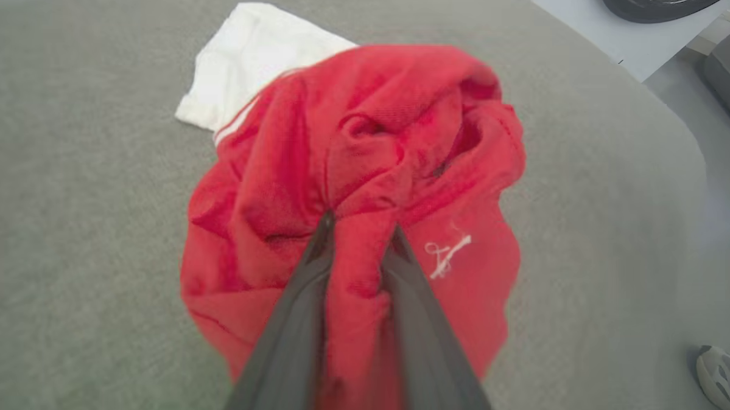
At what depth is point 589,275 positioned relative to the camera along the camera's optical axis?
0.631 feet

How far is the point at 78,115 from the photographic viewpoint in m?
0.15

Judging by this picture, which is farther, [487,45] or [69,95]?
[487,45]

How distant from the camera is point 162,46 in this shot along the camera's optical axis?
196mm

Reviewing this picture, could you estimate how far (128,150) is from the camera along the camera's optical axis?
0.495 ft

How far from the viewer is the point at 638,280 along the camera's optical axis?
203 mm

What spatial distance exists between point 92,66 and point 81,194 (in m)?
0.10

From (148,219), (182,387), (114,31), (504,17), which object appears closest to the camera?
(182,387)

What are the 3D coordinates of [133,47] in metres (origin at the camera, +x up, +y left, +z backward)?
(0.105, 0.153, -0.191)

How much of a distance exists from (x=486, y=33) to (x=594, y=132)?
151 millimetres

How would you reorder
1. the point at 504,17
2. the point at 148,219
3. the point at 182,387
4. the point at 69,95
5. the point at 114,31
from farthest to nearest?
the point at 504,17
the point at 114,31
the point at 69,95
the point at 148,219
the point at 182,387

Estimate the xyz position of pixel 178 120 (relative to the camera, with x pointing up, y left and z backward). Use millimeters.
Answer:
(47, 104, -166)

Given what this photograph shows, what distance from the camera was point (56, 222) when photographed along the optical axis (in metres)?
0.13

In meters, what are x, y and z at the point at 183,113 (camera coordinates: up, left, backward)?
(0.052, 0.103, -0.168)

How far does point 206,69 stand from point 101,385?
17.3 centimetres

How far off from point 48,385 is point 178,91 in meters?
0.15

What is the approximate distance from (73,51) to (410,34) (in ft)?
0.82

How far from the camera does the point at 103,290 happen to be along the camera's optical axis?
0.12 metres

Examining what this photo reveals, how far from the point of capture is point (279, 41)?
0.703 feet

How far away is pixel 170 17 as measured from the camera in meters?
0.22

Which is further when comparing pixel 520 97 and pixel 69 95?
pixel 520 97

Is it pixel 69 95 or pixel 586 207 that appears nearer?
pixel 69 95

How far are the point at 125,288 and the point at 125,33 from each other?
0.602 ft
